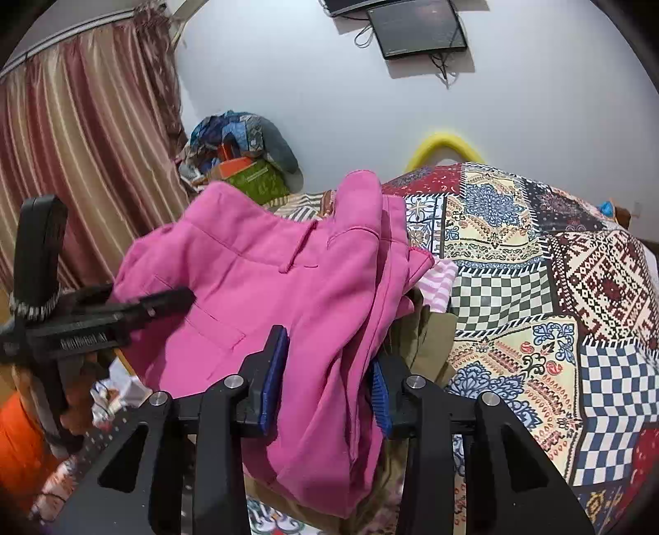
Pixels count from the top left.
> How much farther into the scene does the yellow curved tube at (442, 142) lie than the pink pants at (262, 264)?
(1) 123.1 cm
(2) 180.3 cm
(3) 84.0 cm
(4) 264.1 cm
3
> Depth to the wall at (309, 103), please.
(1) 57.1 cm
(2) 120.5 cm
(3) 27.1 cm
2
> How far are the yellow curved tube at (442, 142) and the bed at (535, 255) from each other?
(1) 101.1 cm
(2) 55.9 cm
1
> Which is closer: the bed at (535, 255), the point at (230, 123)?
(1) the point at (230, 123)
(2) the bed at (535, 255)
2
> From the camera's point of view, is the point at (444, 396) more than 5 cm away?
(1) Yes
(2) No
1
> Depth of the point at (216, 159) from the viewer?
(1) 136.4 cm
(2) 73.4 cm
1
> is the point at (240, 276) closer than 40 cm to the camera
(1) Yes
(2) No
1
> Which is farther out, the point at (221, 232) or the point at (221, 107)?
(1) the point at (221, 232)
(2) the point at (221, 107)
2
